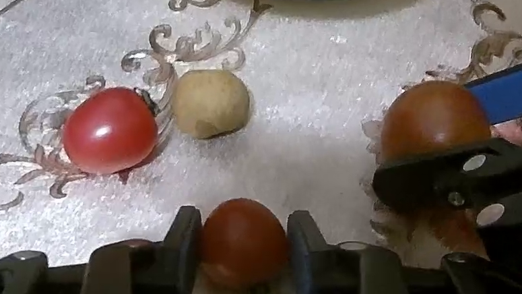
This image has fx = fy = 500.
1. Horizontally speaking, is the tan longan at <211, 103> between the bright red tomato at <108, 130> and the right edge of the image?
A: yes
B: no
A
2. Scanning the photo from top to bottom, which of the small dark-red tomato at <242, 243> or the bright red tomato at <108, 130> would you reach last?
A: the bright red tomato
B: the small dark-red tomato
B
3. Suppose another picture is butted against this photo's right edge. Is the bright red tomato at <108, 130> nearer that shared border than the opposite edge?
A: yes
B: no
B
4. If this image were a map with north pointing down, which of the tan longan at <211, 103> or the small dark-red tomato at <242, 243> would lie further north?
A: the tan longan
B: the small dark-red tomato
B
